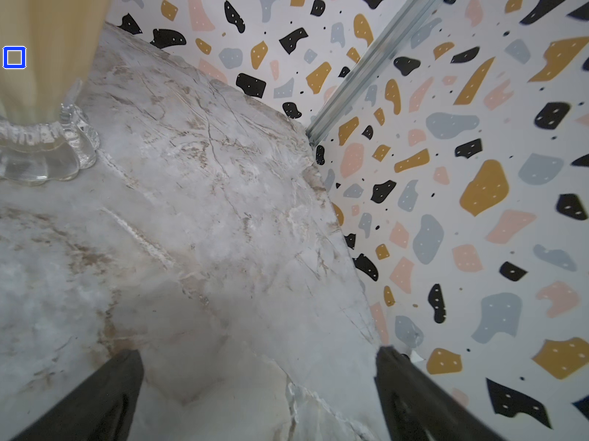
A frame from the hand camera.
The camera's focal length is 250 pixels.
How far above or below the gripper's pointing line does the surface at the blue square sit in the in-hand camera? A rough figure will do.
0.10 metres up
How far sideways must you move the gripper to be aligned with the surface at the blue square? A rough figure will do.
0.12 metres left
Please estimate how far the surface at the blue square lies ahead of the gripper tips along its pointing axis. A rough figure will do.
around 0.07 metres
